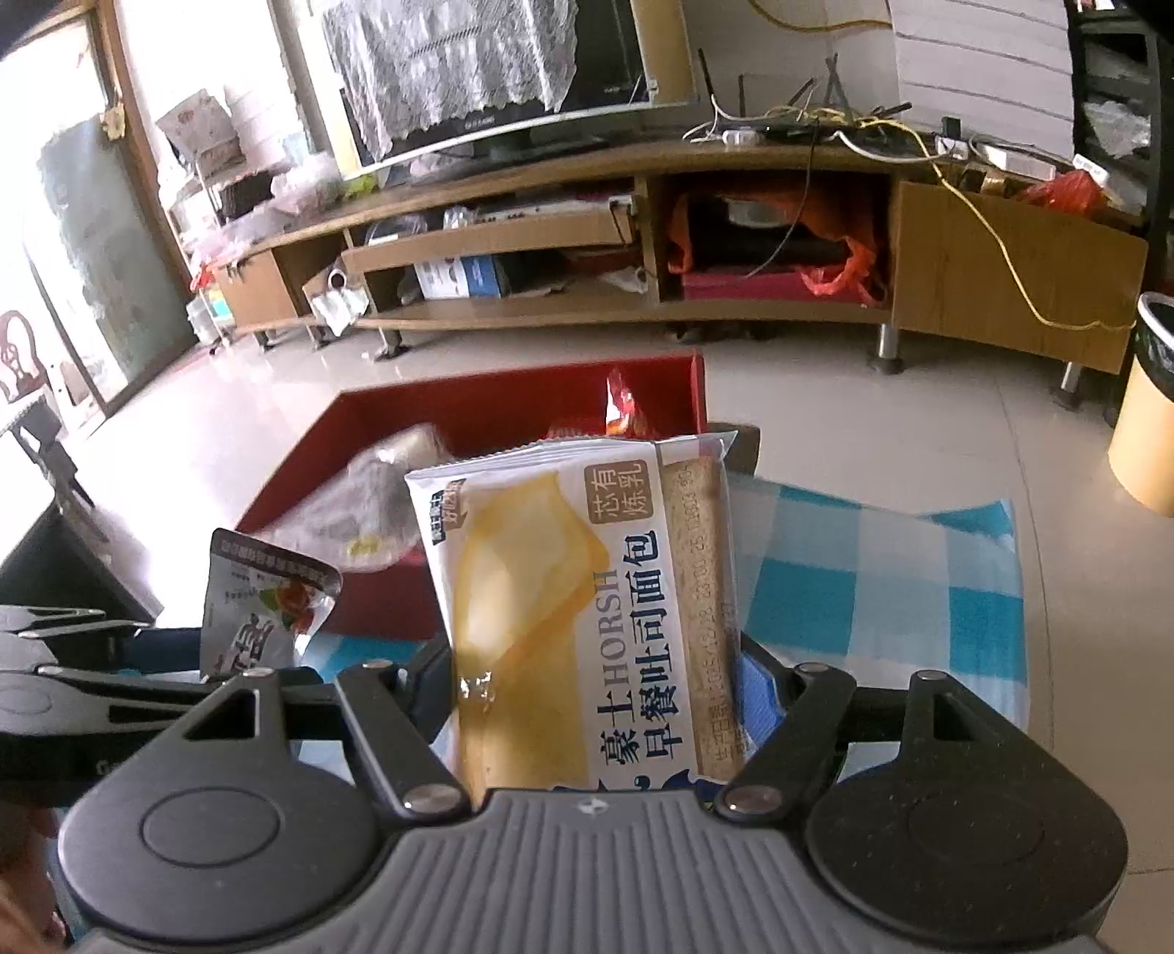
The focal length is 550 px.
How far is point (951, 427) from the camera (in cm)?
73.4
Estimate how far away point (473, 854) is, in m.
0.047
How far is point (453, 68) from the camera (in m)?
0.847
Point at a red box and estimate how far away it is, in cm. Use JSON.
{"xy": [507, 409], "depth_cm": 39.7}
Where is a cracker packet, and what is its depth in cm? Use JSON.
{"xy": [580, 564], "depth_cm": 13.2}
